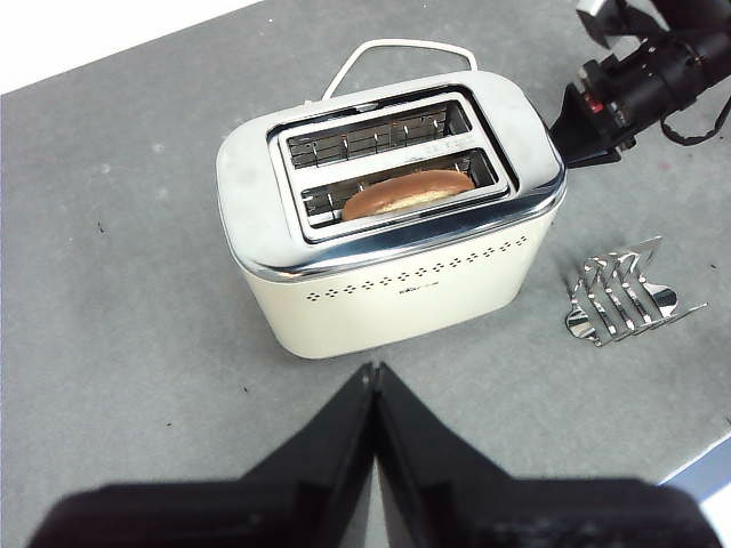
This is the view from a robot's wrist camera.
### For this image, determine the depth of the rack located at <616, 298>. (Unit: cm) Format: JSON
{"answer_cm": 52.0}

### What is the direct line distance between the rack located at <616, 298> and the point at <476, 57> (cm)? Format: JSON
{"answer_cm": 37.5}

### Please compute the straight-line distance between the point at <345, 147> and the point at <591, 89>. (Unit: cm) Format: JSON
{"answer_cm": 24.5}

